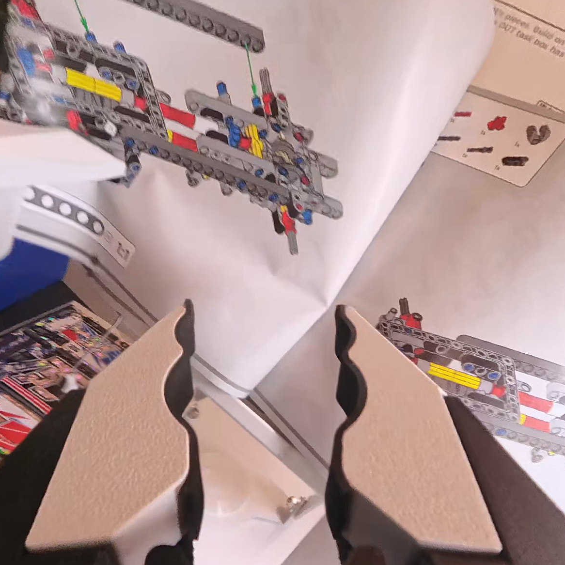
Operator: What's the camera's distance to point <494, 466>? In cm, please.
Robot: Approx. 7.1 cm.
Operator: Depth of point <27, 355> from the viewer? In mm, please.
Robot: Approx. 363 mm.
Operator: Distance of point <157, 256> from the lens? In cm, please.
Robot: Approx. 19.8 cm.
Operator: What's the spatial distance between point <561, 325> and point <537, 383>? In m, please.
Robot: Approx. 0.025 m.
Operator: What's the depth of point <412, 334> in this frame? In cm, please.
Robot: Approx. 18.1 cm.
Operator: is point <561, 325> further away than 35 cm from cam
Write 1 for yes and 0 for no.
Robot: 0
